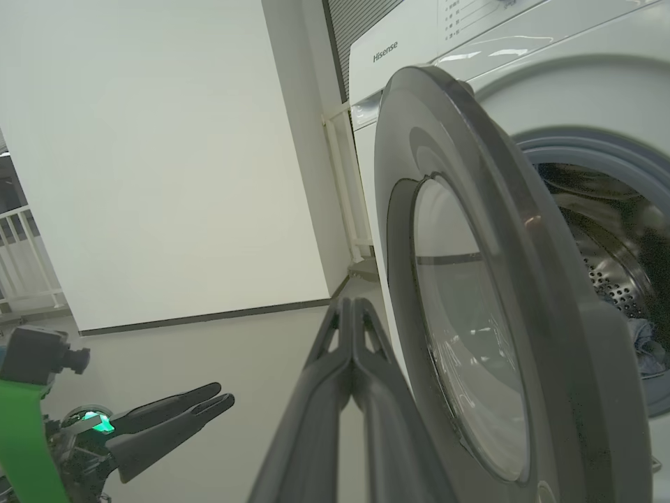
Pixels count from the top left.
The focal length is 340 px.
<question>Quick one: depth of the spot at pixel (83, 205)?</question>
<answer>1838 mm</answer>
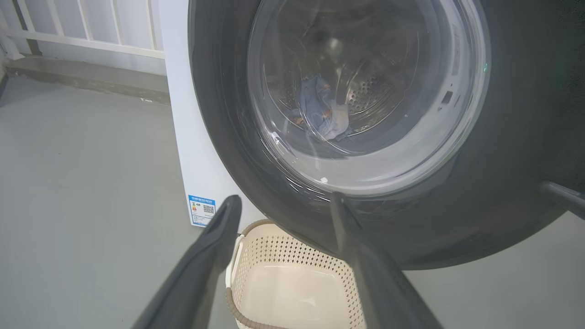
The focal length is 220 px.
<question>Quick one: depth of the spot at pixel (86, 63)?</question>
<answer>1032 mm</answer>
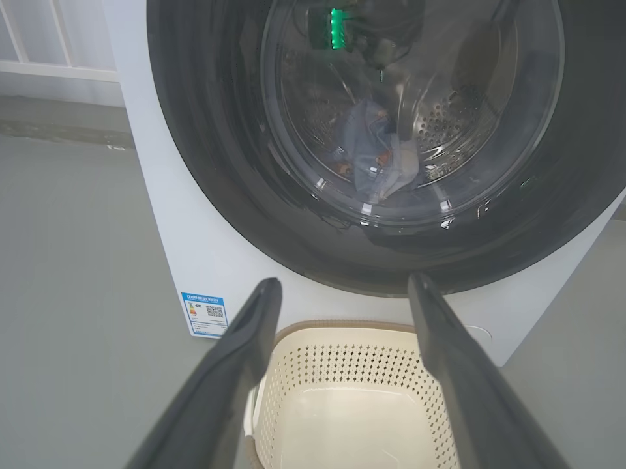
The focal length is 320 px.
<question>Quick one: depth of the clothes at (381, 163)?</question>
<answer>427 mm</answer>
